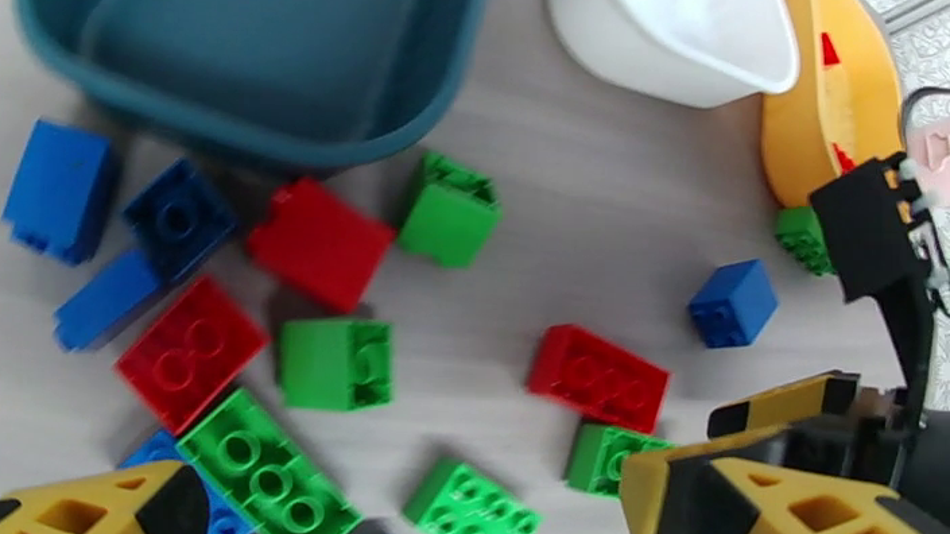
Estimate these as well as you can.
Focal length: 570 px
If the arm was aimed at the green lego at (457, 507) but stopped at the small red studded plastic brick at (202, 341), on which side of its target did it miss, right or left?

left

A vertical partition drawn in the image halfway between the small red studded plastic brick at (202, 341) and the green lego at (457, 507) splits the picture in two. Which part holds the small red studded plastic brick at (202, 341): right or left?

left

